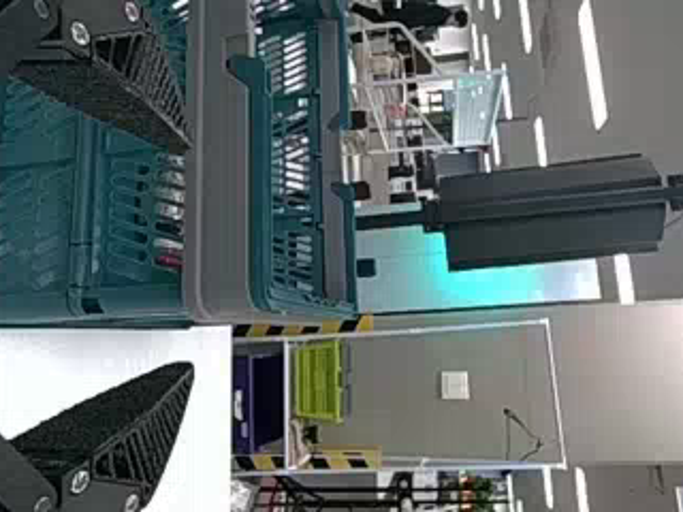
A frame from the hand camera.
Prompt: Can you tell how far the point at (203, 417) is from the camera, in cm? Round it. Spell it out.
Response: sixty-five centimetres

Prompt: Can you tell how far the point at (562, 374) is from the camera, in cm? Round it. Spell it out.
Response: two hundred six centimetres

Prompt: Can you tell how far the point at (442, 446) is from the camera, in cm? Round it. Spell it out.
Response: two hundred twelve centimetres

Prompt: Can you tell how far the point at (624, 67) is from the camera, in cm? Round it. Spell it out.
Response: three hundred seventy-five centimetres

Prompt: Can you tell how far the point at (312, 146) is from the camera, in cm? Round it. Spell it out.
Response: sixty-three centimetres

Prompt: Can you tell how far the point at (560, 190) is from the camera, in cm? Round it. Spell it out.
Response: one hundred forty-seven centimetres

